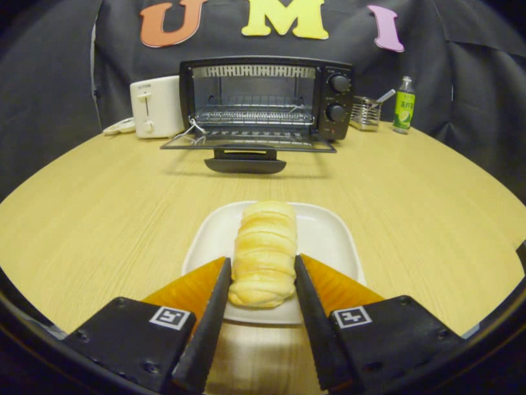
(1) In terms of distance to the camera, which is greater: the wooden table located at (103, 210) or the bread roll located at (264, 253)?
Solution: Comparing the wooden table located at (103, 210) with the bread roll located at (264, 253), the object at greater depth is the wooden table.
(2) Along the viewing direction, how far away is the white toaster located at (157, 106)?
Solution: The z-distance from the camera to the white toaster located at (157, 106) is 36.2 centimetres.
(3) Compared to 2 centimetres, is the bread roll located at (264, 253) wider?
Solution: Yep.
